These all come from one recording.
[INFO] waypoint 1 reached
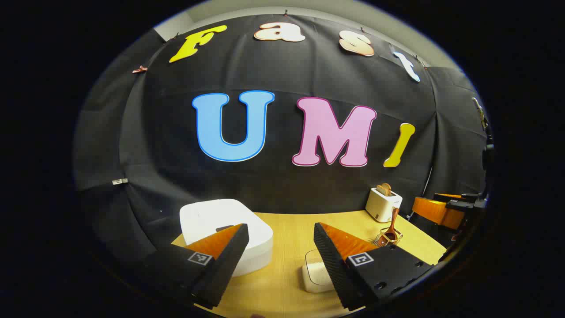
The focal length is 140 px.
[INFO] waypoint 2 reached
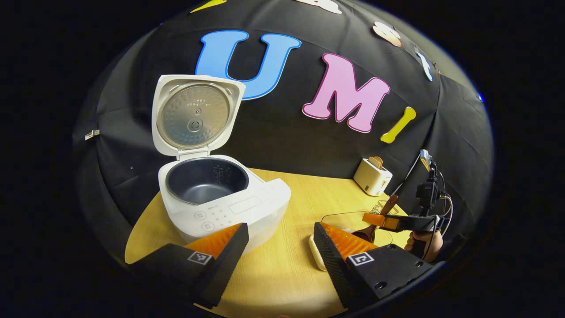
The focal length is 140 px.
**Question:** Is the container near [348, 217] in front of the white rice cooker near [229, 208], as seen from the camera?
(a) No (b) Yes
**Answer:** (a)

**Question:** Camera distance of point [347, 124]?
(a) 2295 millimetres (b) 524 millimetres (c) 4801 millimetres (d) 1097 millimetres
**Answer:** (b)

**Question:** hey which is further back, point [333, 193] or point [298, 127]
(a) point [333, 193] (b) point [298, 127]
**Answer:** (a)

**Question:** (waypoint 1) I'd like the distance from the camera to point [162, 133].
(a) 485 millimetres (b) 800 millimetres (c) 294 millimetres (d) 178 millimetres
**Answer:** (a)

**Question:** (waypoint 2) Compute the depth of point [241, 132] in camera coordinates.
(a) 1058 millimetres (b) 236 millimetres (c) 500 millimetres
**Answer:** (c)

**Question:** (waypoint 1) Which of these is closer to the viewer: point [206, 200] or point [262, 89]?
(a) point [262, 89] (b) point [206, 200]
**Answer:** (a)

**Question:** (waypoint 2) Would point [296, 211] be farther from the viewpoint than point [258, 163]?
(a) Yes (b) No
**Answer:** (b)

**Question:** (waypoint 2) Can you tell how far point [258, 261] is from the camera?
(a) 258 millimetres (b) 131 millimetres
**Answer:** (a)

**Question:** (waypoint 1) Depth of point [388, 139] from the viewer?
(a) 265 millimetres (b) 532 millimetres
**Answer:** (b)

